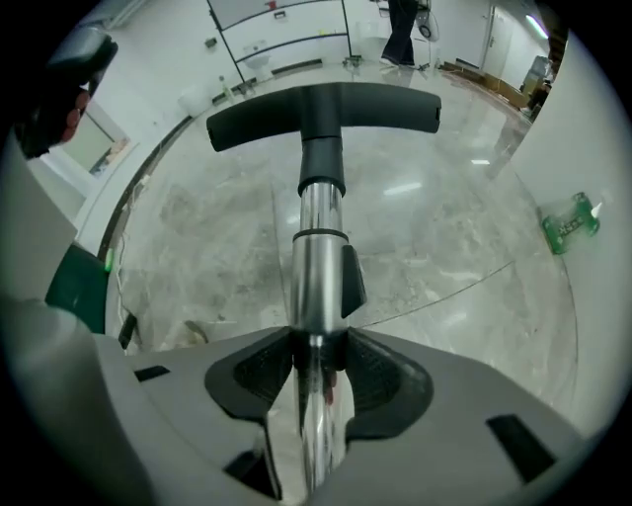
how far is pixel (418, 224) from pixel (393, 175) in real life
0.115 meters
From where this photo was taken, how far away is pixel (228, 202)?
0.324 meters
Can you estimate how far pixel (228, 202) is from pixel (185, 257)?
0.177 meters
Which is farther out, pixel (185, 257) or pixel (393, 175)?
pixel (185, 257)
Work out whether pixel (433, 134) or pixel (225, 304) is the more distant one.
pixel (433, 134)
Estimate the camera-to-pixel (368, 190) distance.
0.254 meters
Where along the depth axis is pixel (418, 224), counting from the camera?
0.217 meters
